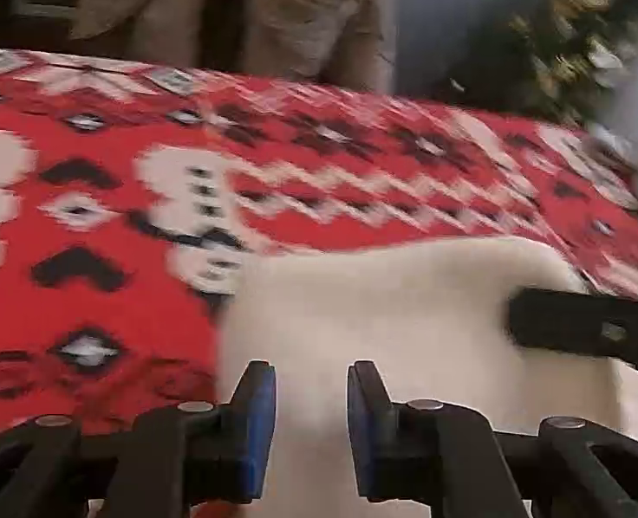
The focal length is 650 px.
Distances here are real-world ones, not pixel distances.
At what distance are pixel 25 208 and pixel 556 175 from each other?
40.7cm

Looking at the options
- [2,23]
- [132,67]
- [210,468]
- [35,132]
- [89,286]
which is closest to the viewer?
[210,468]

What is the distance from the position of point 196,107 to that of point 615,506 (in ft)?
1.28

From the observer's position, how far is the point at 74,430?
89mm

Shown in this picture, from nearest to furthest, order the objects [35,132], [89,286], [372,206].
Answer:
[89,286]
[35,132]
[372,206]

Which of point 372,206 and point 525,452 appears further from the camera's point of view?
point 372,206

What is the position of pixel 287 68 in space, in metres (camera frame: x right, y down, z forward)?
(-0.057, -0.344, 1.136)

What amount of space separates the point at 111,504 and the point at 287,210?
0.951 ft

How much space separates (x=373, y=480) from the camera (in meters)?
0.10

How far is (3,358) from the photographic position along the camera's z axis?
220 mm

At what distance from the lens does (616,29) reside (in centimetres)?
141.0

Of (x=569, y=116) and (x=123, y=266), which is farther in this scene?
(x=569, y=116)

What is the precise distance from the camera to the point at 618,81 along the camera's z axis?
1458 mm

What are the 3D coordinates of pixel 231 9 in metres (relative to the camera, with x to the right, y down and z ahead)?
(-0.167, -0.471, 1.154)

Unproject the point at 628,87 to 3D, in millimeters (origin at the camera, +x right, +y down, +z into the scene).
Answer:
(782, -425, 1457)

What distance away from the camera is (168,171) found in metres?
0.35

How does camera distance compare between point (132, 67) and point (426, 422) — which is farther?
point (132, 67)

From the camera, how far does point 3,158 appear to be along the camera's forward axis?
0.31m

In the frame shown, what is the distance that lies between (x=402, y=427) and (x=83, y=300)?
7.45 inches

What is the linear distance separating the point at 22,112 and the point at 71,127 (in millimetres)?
34

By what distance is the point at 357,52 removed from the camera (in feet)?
3.80

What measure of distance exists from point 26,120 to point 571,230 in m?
0.37

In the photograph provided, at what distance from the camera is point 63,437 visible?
0.284 feet
